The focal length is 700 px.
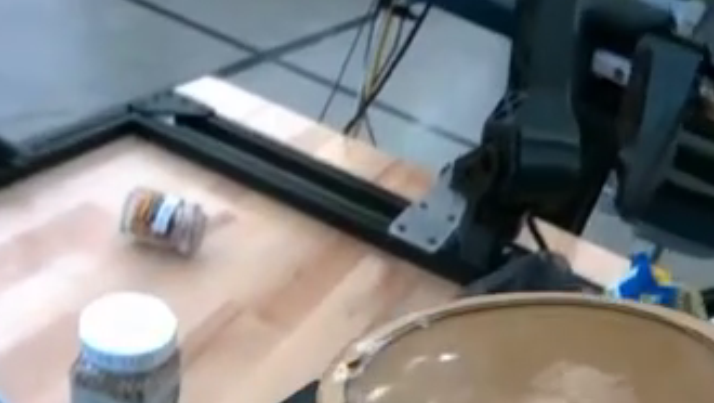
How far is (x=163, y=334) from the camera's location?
1.200 feet

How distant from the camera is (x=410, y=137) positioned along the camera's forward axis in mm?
2922

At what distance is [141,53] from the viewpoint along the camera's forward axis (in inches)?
126.31

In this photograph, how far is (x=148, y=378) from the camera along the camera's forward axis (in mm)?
364

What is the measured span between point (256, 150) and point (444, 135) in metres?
2.32

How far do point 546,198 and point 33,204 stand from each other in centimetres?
42.1

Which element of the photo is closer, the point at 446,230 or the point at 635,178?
the point at 635,178

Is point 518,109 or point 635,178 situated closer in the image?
point 635,178

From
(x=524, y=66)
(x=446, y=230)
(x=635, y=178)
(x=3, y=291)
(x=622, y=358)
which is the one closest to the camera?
(x=622, y=358)

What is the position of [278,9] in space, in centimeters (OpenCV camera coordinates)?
(-40.2, -102.5, 405.3)

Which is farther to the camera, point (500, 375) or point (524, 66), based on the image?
point (524, 66)

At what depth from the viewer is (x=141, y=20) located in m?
3.51

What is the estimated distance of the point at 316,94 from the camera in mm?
3234

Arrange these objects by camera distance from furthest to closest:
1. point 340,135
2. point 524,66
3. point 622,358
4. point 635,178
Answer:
point 340,135
point 524,66
point 635,178
point 622,358

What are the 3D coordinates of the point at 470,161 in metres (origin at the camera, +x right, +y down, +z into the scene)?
(0.098, -0.034, 0.599)

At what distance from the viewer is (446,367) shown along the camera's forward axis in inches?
3.64

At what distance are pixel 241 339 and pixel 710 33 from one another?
0.38m

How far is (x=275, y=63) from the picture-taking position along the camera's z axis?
3.41 meters

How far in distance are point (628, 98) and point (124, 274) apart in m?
0.41

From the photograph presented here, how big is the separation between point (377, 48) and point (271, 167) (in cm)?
63.1

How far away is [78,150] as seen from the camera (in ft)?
2.27

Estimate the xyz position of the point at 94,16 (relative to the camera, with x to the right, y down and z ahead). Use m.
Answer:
(-1.141, -0.805, 3.435)

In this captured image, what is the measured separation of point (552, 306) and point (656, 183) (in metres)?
0.19
